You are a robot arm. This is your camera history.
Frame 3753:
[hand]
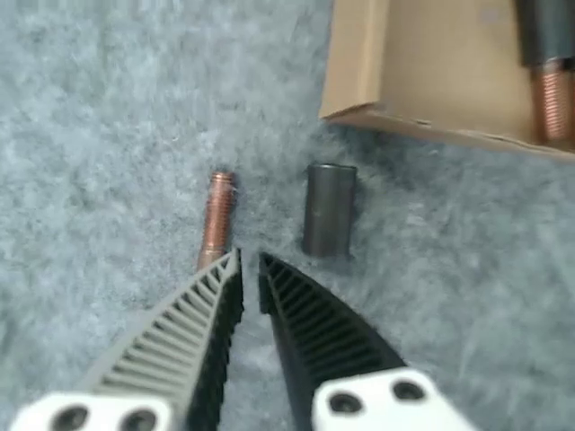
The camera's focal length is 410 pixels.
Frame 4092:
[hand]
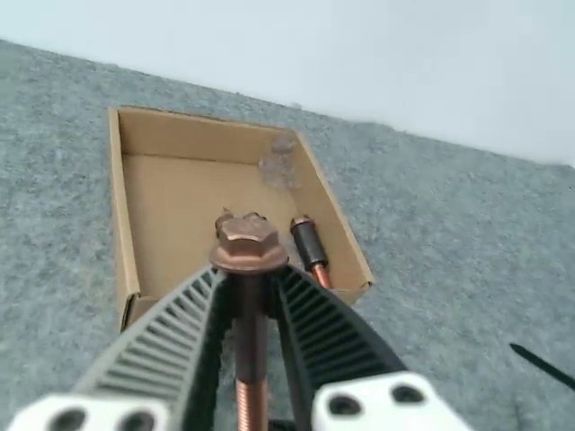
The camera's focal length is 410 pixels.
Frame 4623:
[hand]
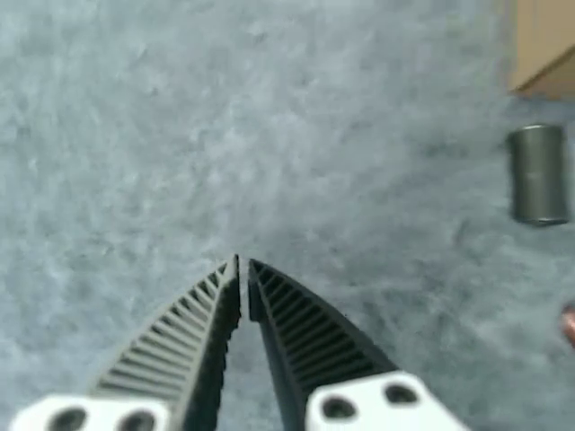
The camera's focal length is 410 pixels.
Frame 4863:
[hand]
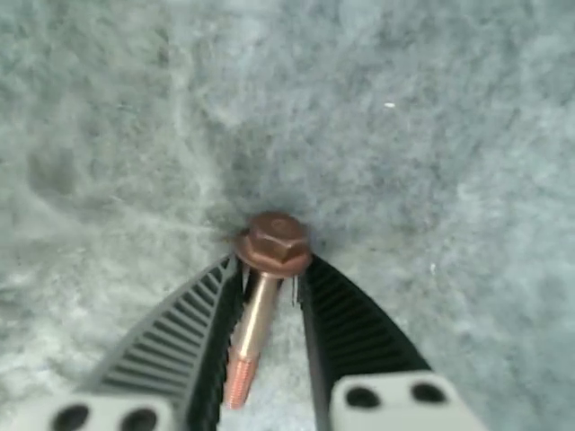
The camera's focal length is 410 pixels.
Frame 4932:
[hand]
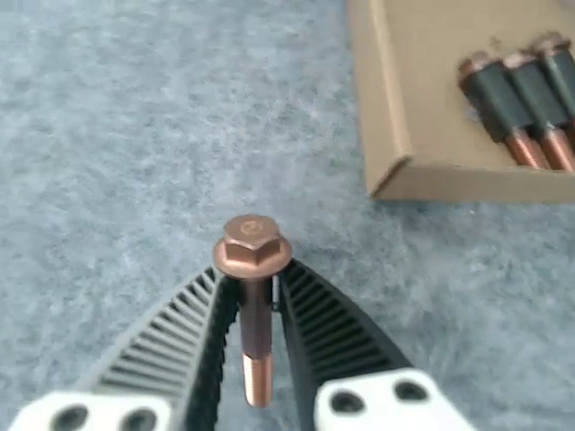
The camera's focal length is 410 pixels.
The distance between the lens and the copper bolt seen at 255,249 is 10.7 centimeters.
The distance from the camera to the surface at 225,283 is 11.0 centimeters.
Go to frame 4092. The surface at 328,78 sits 52.5 centimeters from the camera.
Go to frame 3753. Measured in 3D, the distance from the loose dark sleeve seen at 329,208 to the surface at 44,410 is 10.5 centimeters.
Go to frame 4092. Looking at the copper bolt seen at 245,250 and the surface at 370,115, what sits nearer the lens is the copper bolt seen at 245,250.
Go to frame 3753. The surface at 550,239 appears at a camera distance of 17.6 centimeters.
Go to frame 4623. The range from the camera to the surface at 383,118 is 15.7 centimeters.
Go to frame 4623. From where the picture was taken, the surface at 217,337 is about 9.9 centimeters away.
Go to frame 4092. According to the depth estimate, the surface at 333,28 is 47.6 centimeters from the camera.
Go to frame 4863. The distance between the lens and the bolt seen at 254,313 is 11.7 centimeters.
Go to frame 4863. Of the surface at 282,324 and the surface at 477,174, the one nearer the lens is the surface at 477,174.
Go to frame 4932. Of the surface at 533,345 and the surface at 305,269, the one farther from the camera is the surface at 533,345.
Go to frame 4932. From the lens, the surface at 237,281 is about 11.6 centimeters away.
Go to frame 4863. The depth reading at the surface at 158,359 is 8.7 centimeters.
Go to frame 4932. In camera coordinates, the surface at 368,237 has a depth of 18.4 centimeters.
